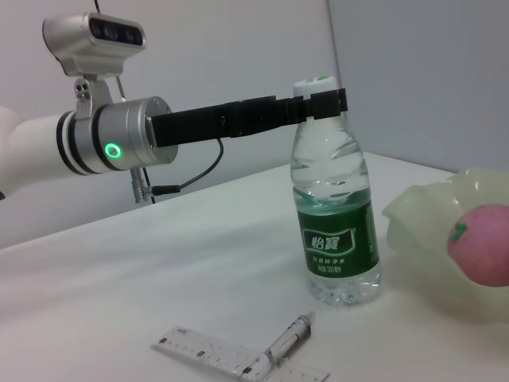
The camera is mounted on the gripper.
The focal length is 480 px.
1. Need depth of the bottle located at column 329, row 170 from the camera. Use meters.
0.353
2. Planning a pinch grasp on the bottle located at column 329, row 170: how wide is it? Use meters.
0.056
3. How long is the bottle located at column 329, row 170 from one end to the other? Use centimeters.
14.6
